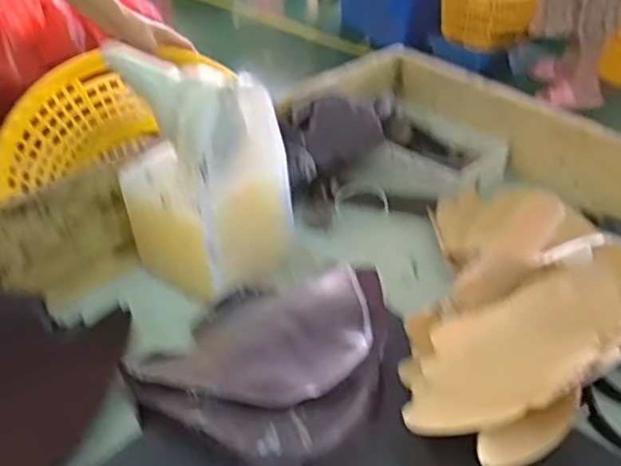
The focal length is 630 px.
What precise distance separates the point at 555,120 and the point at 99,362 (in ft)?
1.68

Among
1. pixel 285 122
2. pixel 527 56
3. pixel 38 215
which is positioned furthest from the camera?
pixel 527 56

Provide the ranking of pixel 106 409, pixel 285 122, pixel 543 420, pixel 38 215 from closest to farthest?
pixel 543 420 → pixel 106 409 → pixel 38 215 → pixel 285 122

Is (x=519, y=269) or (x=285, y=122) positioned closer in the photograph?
(x=519, y=269)

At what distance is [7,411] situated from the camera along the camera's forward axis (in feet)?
1.59

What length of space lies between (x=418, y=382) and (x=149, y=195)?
28.2 cm

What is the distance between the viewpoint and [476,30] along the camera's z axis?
2.44m

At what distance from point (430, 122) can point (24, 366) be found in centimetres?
52.7

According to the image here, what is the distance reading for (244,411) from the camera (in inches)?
17.06

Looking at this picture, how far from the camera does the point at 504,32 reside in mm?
2384

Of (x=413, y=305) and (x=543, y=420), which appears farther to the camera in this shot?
(x=413, y=305)

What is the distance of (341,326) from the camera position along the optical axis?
485 millimetres

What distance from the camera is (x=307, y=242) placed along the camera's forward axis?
0.65 metres

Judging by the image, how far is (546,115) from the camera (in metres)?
0.68

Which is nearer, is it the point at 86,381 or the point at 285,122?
the point at 86,381

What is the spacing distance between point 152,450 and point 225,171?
0.22 meters

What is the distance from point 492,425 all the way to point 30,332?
14.86 inches

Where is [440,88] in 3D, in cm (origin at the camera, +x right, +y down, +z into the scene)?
(15.8, -17.7, 77.4)

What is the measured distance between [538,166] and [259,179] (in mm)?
336

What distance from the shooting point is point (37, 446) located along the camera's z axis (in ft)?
1.53

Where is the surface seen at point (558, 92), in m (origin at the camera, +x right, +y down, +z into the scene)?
(0.946, -0.535, 2.419)

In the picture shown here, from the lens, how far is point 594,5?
2.10 meters

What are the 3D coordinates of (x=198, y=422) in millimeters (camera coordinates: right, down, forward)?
(-76, 128, 429)
